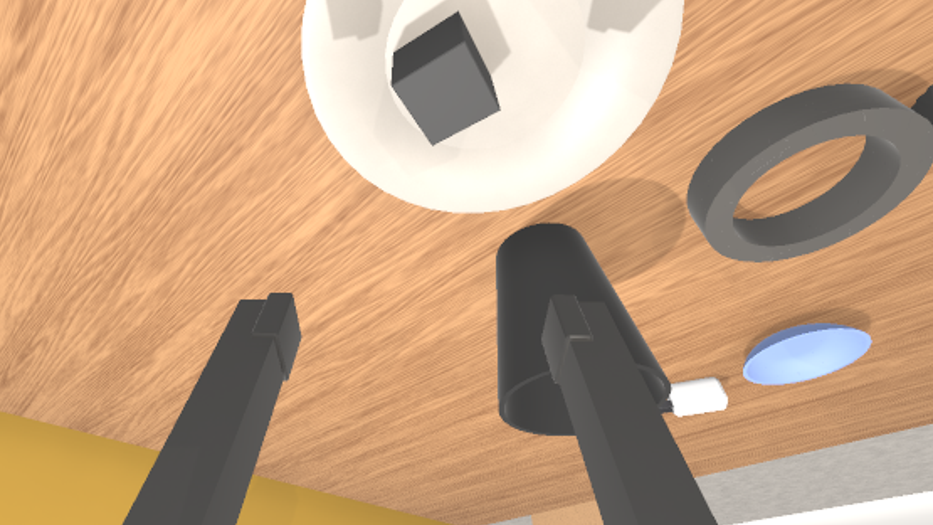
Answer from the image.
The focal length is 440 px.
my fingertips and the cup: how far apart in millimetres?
123

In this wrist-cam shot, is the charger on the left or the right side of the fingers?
right

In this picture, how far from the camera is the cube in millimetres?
175

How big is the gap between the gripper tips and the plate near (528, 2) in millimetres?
143

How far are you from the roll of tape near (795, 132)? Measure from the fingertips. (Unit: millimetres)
209

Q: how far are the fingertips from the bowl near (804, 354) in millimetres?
442

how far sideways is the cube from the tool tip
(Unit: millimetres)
right: 9

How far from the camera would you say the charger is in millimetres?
419

